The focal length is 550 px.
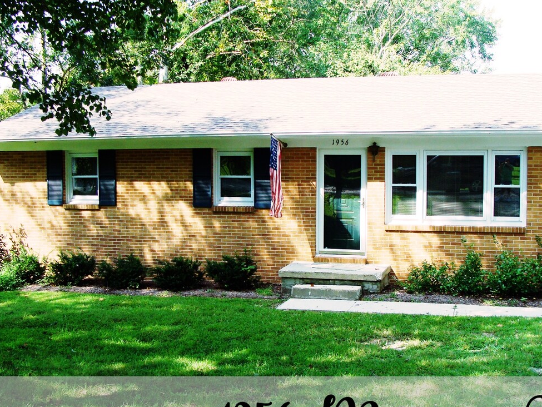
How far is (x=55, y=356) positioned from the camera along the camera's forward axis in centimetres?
594

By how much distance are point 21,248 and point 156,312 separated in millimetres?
6032

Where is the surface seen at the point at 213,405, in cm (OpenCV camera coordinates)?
(-47, 164, 444)

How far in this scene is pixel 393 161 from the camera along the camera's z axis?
34.9 ft

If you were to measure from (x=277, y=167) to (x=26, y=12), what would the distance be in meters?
4.82

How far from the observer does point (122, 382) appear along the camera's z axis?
504cm

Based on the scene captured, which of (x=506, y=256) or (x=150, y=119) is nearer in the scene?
(x=506, y=256)

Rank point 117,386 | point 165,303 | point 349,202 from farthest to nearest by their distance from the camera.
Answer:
point 349,202 > point 165,303 > point 117,386

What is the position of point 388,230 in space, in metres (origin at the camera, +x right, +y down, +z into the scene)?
(2.26, 0.52, 10.51)

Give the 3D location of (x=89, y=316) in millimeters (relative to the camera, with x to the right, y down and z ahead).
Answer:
(-2605, 1628, 7960)

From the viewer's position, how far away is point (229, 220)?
37.7ft

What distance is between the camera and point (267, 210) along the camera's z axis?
36.9 feet

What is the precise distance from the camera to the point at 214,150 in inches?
455

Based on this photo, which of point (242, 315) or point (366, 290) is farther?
point (366, 290)

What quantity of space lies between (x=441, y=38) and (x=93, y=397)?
35.1 m

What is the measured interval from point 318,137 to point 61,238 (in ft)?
20.6

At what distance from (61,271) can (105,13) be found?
614 centimetres

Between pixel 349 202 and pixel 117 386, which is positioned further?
pixel 349 202

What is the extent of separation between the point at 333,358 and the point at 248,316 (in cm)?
237

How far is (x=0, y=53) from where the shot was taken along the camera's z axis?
328 inches

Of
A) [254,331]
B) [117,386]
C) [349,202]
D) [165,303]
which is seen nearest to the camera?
[117,386]

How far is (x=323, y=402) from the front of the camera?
4.42 meters

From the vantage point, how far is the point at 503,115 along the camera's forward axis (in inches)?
401
